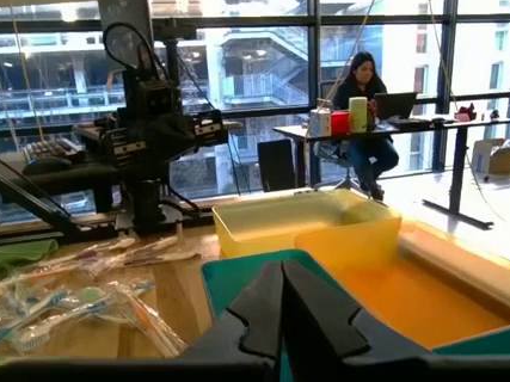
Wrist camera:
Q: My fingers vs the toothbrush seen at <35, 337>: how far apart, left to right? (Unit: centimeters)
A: 23.4 centimeters to the left
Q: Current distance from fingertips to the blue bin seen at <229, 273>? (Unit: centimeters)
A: about 34.4 centimeters
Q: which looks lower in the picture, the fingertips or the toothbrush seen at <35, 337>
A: the toothbrush seen at <35, 337>
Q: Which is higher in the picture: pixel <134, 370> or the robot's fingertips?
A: the robot's fingertips
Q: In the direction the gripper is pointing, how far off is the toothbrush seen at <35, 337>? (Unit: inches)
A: about 9.0 inches
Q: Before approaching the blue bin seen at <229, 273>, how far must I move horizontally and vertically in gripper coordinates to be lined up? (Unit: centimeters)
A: 3.4 centimeters to the left / 17.3 centimeters down
